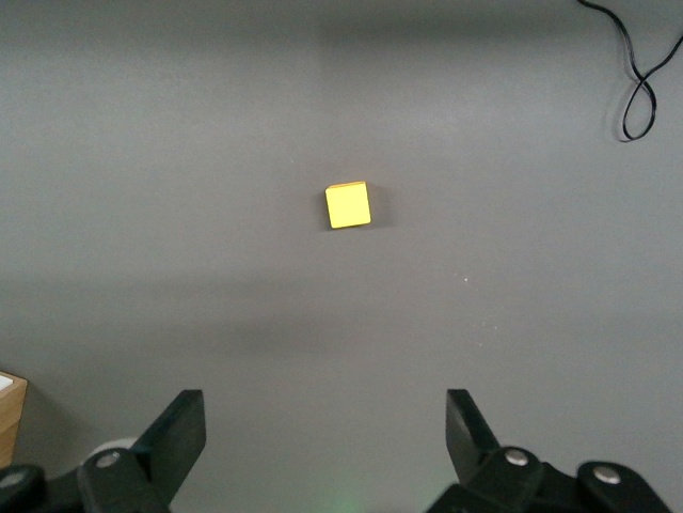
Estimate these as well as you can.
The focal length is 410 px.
> Work out how far the block at (349, 206) is from the point at (281, 39). Report lengths in inches. Answer in a sentence.
The distance from the block at (349, 206) to the point at (281, 39) is 9.2 inches.
> Tell me which of the block at (349, 206) and the point at (175, 317) sits nearer to the lens. Answer in a sentence.
Of the block at (349, 206) and the point at (175, 317), the one in front from the camera's view is the block at (349, 206).
> How far does the camera sit from the point at (133, 397)? Report lengths in inches. Answer in a sentence.
The range from the camera to the point at (133, 397) is 25.7 inches.
> Estimate depth: the point at (281, 39). Report lengths in inches. Answer in a sentence.
The point at (281, 39) has a depth from the camera of 20.6 inches.
> camera to the point at (538, 157) distance pls
Report lengths in inches. Answer in a sentence.
Measured from the camera, the point at (538, 157) is 21.4 inches away.
